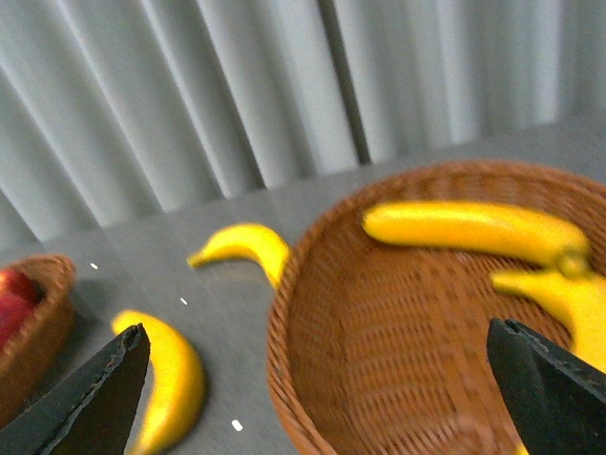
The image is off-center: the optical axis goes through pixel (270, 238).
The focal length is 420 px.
Where is the curved banana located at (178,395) located with respect to the camera? Answer as x, y, z in centimeters, with axes x right, y down, z forward.

-6.9, 11.8, 31.2

